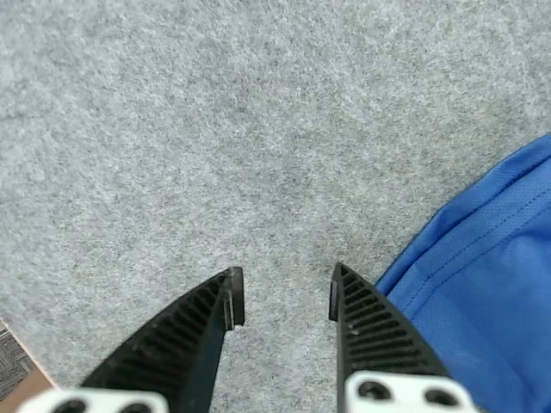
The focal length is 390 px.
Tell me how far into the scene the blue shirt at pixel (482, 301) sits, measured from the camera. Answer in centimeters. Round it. 21cm
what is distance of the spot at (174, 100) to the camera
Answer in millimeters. 189mm
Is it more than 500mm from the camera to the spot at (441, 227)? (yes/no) no
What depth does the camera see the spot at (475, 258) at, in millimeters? 202mm
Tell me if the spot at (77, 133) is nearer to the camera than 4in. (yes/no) no
